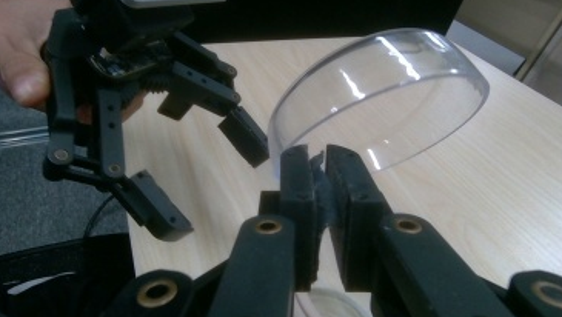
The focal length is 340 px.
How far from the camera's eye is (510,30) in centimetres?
144.8

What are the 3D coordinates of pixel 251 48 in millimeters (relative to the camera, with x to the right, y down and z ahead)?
(-43, -164, 493)

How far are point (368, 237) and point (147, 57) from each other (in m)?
0.172

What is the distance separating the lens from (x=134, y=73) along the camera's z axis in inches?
7.34

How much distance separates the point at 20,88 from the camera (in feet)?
0.532

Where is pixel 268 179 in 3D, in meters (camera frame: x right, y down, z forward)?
(-0.011, 0.018, 0.300)

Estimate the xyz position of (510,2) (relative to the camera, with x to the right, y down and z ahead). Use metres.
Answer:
(0.998, -0.680, 1.410)

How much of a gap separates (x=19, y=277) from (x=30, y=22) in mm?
345

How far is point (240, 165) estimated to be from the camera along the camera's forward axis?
308mm

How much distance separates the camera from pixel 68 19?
0.173 meters

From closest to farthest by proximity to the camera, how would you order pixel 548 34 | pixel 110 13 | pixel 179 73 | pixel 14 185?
pixel 110 13
pixel 179 73
pixel 14 185
pixel 548 34

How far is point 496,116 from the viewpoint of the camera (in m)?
0.441

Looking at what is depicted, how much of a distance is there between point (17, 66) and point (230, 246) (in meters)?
0.164

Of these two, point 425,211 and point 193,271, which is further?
point 425,211

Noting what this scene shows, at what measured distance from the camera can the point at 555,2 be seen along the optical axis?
129.3cm

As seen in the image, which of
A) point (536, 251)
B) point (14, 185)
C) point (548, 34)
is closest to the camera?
point (536, 251)

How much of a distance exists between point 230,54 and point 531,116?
1.406 feet

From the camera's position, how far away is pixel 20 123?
1310 mm

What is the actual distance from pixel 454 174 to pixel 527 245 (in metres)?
0.088

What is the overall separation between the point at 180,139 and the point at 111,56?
0.148 meters

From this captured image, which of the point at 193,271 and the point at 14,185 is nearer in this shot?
the point at 193,271

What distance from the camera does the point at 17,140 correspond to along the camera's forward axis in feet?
4.087

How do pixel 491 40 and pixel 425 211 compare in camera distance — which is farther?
pixel 491 40
